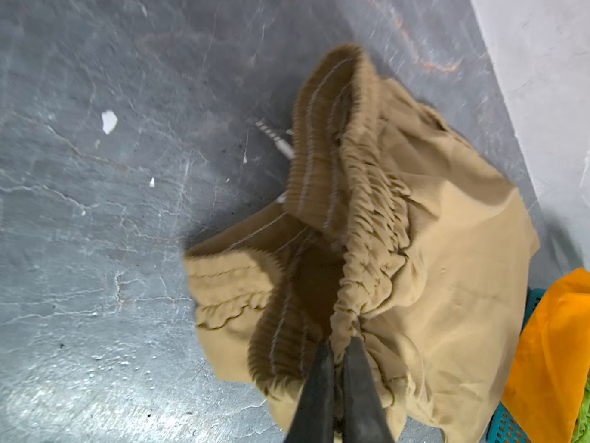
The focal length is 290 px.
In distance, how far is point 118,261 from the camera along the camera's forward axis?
17.5 centimetres

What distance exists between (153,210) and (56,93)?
65 millimetres

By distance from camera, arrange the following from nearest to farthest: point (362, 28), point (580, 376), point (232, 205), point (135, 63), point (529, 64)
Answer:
point (135, 63) < point (232, 205) < point (362, 28) < point (529, 64) < point (580, 376)

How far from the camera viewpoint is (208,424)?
221mm

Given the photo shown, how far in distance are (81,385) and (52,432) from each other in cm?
2.2

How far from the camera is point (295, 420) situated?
2.68 inches

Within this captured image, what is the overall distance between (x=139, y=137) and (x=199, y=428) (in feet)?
0.59

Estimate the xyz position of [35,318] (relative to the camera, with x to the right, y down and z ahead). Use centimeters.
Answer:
(-12.1, 4.2, 16.5)

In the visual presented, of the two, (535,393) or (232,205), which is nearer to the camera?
(232,205)

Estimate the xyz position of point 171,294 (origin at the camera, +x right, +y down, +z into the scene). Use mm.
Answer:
(-72, 40, 192)

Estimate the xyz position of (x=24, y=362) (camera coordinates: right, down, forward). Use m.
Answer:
(-0.126, 0.061, 0.166)

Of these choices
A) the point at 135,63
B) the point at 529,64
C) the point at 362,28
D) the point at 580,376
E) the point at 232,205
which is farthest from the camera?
the point at 580,376

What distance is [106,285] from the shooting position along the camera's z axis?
0.17 meters

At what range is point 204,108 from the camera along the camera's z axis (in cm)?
17.8

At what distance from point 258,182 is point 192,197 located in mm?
42

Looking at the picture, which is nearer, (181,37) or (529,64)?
(181,37)

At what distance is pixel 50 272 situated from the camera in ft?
0.54

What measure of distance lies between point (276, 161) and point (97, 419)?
0.558ft

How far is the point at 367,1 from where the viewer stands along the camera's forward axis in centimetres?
21.7

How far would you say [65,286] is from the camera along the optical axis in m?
0.17

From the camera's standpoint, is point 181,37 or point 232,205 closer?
point 181,37

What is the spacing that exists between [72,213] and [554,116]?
0.53 meters

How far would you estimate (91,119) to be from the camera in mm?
157
